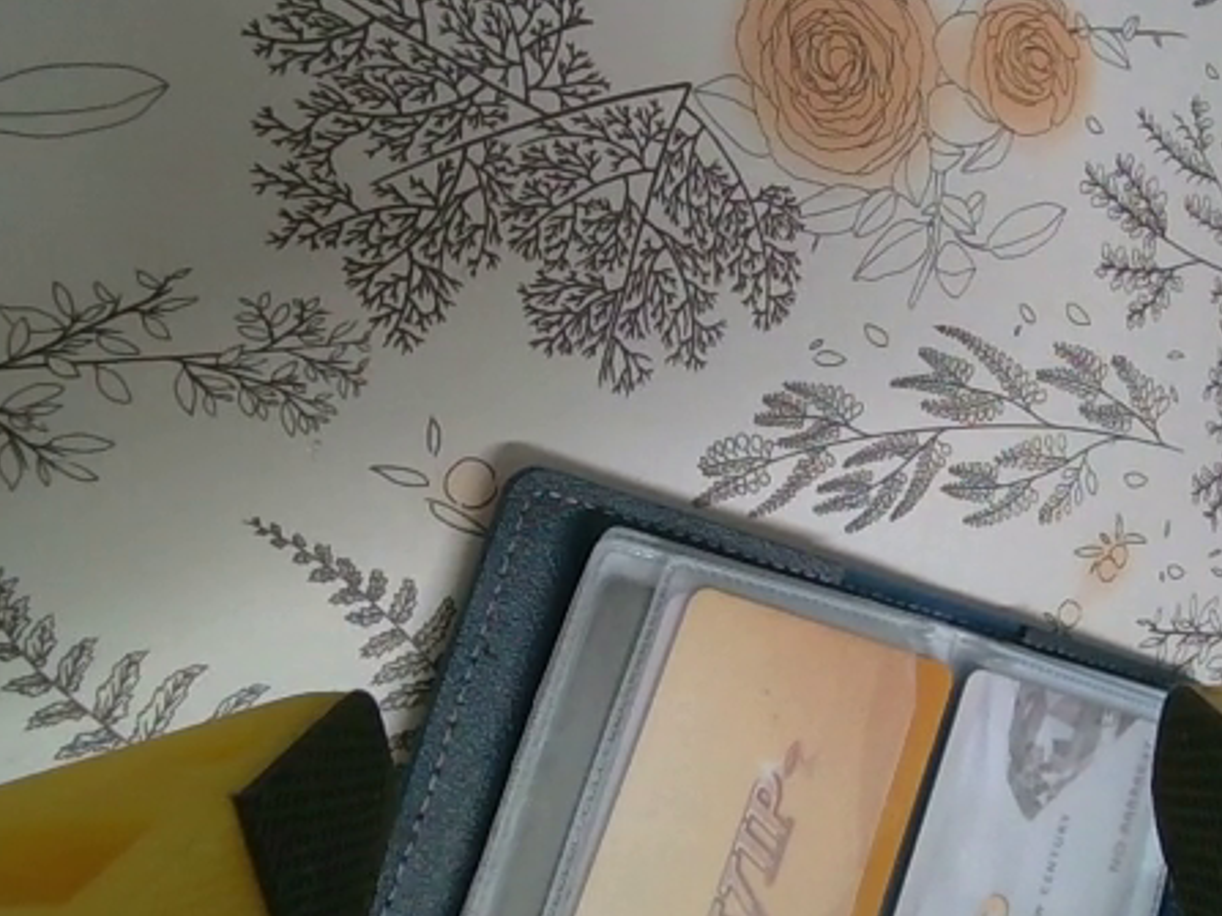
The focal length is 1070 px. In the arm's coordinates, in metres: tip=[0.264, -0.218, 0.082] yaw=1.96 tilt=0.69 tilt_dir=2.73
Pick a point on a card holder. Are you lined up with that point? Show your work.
Card holder: at (556, 518)
Going straight down, the gripper lands at: (537, 603)
Gap right in the image ≈ 0.003 m
Gap up in the image ≈ 0.011 m
Image right, in the arm's axes = (cos(yaw), sin(yaw)) = (cos(1.96), sin(1.96)) = (-0.379, 0.925)
Image up, in the arm's axes = (-sin(yaw), cos(yaw)) = (-0.925, -0.379)
Move = gap right · image right + gap up · image up = 0.003 · (-0.379, 0.925) + 0.011 · (-0.925, -0.379) = (-0.011, -0.001) m
New position = tip + move = (0.264, -0.218) + (-0.011, -0.001) = (0.253, -0.219) m
Distance to move = √((-0.011)² + (-0.001)²) = 0.011 m
Lined up (within 0.02 m)? 0.011 < 0.02, so yes
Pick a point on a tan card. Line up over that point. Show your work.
Tan card: at (785, 742)
Going straight down, the gripper lands at: (537, 603)
Gap right in the image ≈ 0.038 m
Gap up in the image ≈ -0.025 m
Image right, in the arm's axes = (cos(yaw), sin(yaw)) = (cos(1.96), sin(1.96)) = (-0.379, 0.925)
Image up, in the arm's axes = (-sin(yaw), cos(yaw)) = (-0.925, -0.379)
Move = gap right · image right + gap up · image up = 0.038 · (-0.379, 0.925) + (-0.025) · (-0.925, -0.379) = (0.009, 0.045) m
New position = tip + move = (0.264, -0.218) + (0.009, 0.045) = (0.273, -0.173) m
Distance to move = √(0.009² + 0.045²) = 0.046 m
Already lined up (within 0.02 m)? 0.046 ≥ 0.02, so no
